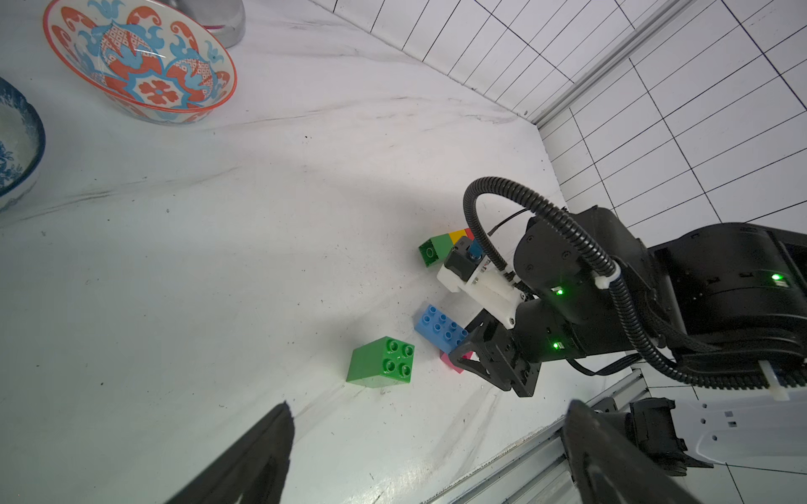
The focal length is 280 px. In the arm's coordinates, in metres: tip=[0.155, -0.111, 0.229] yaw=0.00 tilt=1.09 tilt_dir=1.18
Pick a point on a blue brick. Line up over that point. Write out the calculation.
Blue brick: pixel (435, 326)
Where the gripper would land: (273, 414)
Offset right in the picture ≈ 0.162 m
Offset up in the picture ≈ 0.090 m
Picture right, in the arm's axes = (cos(yaw), sin(yaw)) = (cos(0.00), sin(0.00)) = (1.000, 0.000)
Picture up, in the arm's axes = (-sin(yaw), cos(yaw)) = (0.000, 1.000)
Move = offset right · picture right + offset up · picture up = 0.162 · (1.000, 0.000) + 0.090 · (0.000, 1.000) = (0.162, 0.090) m
New position = tip + move = (0.155, -0.111) + (0.162, 0.090) = (0.317, -0.021) m
Distance to move = √(0.162² + 0.090²) = 0.185 m
Lined up already (within 0.02 m)? 0.185 ≥ 0.02, so no
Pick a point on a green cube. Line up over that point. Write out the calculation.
Green cube: pixel (382, 359)
Where the gripper would land: (273, 414)
Offset right in the picture ≈ 0.064 m
Offset up in the picture ≈ 0.039 m
Picture right, in the arm's axes = (cos(yaw), sin(yaw)) = (cos(0.00), sin(0.00)) = (1.000, 0.000)
Picture up, in the arm's axes = (-sin(yaw), cos(yaw)) = (0.000, 1.000)
Move = offset right · picture right + offset up · picture up = 0.064 · (1.000, 0.000) + 0.039 · (0.000, 1.000) = (0.064, 0.039) m
New position = tip + move = (0.155, -0.111) + (0.064, 0.039) = (0.219, -0.072) m
Distance to move = √(0.064² + 0.039²) = 0.075 m
Lined up already (within 0.02 m)? 0.075 ≥ 0.02, so no
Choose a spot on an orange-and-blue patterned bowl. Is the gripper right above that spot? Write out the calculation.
Orange-and-blue patterned bowl: pixel (135, 48)
Where the gripper would land: (273, 414)
Offset right in the picture ≈ -0.192 m
Offset up in the picture ≈ 0.293 m
Picture right, in the arm's axes = (cos(yaw), sin(yaw)) = (cos(0.00), sin(0.00)) = (1.000, 0.000)
Picture up, in the arm's axes = (-sin(yaw), cos(yaw)) = (0.000, 1.000)
Move = offset right · picture right + offset up · picture up = -0.192 · (1.000, 0.000) + 0.293 · (0.000, 1.000) = (-0.192, 0.293) m
New position = tip + move = (0.155, -0.111) + (-0.192, 0.293) = (-0.037, 0.182) m
Distance to move = √((-0.192)² + 0.293²) = 0.350 m
Lined up (within 0.02 m)? 0.350 ≥ 0.02, so no
